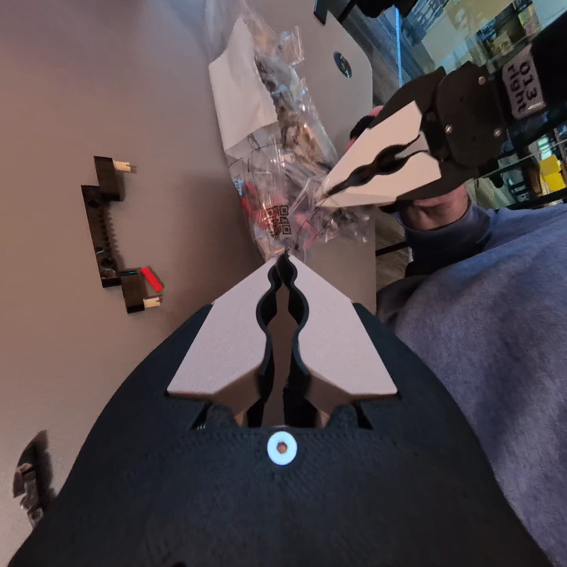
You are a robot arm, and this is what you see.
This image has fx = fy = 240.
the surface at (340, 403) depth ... 6.4 centimetres.
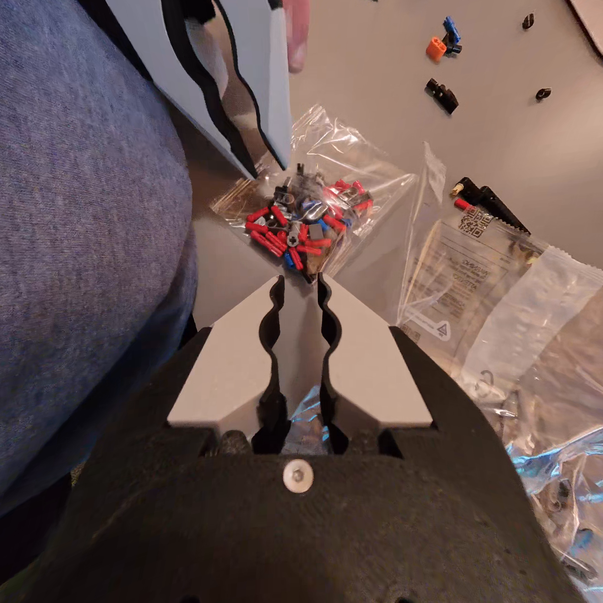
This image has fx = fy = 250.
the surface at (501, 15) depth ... 24.7 centimetres.
